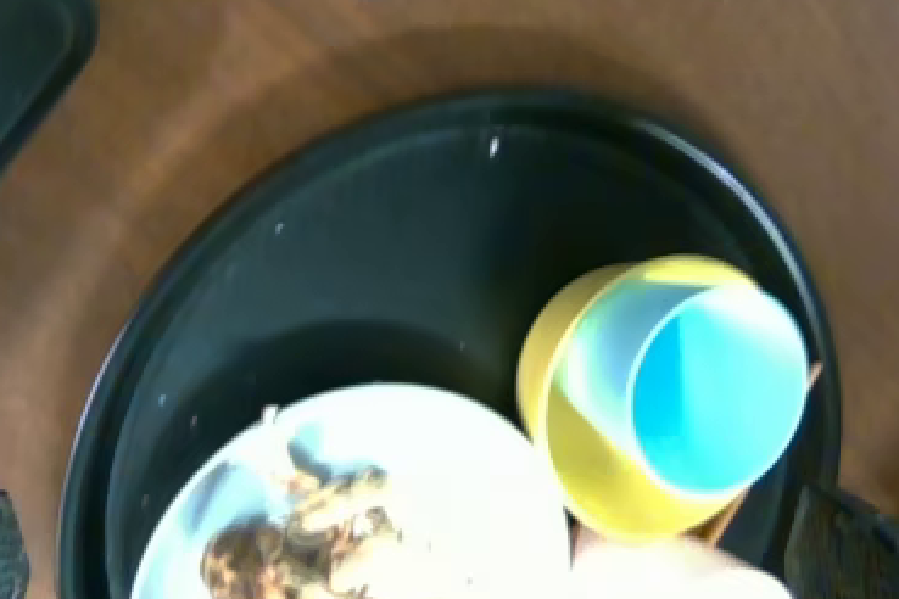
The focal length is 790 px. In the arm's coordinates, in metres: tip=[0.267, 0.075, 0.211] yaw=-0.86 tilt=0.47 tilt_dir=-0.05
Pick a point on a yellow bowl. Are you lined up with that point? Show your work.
Yellow bowl: pixel (620, 502)
Going straight down, the gripper lands at: (226, 271)
Gap right in the image ≈ 0.152 m
Gap up in the image ≈ -0.096 m
Image right, in the arm's axes = (cos(yaw), sin(yaw)) = (cos(-0.86), sin(-0.86)) = (0.652, -0.758)
Image up, in the arm's axes = (-sin(yaw), cos(yaw)) = (0.758, 0.652)
Move = gap right × image right + gap up × image up = 0.152 × (0.652, -0.758) + (-0.096) × (0.758, 0.652) = (0.026, -0.178) m
New position = tip + move = (0.267, 0.075) + (0.026, -0.178) = (0.293, -0.103) m
Distance to move = √(0.026² + (-0.178)²) = 0.180 m
Lined up (within 0.02 m)? 0.180 ≥ 0.02, so no
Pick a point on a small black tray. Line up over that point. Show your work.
Small black tray: pixel (376, 271)
Going straight down, the gripper lands at: (226, 271)
Gap right in the image ≈ 0.060 m
Gap up in the image ≈ -0.002 m
Image right, in the arm's axes = (cos(yaw), sin(yaw)) = (cos(-0.86), sin(-0.86)) = (0.652, -0.758)
Image up, in the arm's axes = (-sin(yaw), cos(yaw)) = (0.758, 0.652)
Move = gap right × image right + gap up × image up = 0.060 × (0.652, -0.758) + (-0.002) × (0.758, 0.652) = (0.038, -0.047) m
New position = tip + move = (0.267, 0.075) + (0.038, -0.047) = (0.305, 0.028) m
Distance to move = √(0.038² + (-0.047)²) = 0.060 m
Lined up before the move (within 0.02 m)? 0.060 ≥ 0.02, so no
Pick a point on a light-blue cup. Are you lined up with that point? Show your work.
Light-blue cup: pixel (685, 356)
Going straight down, the gripper lands at: (226, 271)
Gap right in the image ≈ 0.186 m
Gap up in the image ≈ -0.039 m
Image right, in the arm's axes = (cos(yaw), sin(yaw)) = (cos(-0.86), sin(-0.86)) = (0.652, -0.758)
Image up, in the arm's axes = (-sin(yaw), cos(yaw)) = (0.758, 0.652)
Move = gap right × image right + gap up × image up = 0.186 × (0.652, -0.758) + (-0.039) × (0.758, 0.652) = (0.092, -0.166) m
New position = tip + move = (0.267, 0.075) + (0.092, -0.166) = (0.359, -0.091) m
Distance to move = √(0.092² + (-0.166)²) = 0.190 m
Lined up (within 0.02 m)? 0.190 ≥ 0.02, so no
